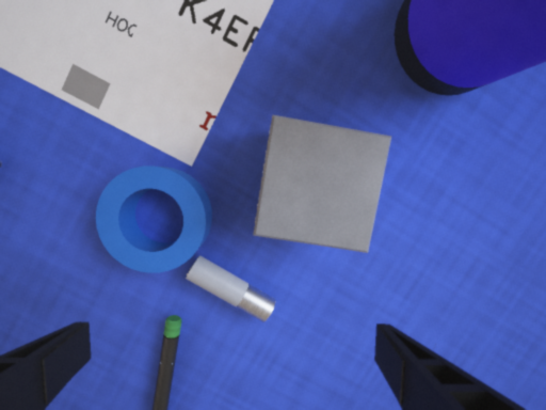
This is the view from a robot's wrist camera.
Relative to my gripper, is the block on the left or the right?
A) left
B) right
B
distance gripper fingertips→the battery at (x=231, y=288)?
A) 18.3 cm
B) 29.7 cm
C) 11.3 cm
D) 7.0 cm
D
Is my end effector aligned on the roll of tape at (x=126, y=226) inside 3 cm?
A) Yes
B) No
B
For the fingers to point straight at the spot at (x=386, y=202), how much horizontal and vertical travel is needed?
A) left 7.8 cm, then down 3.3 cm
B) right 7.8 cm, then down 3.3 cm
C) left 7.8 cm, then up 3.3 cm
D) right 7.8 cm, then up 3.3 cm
D
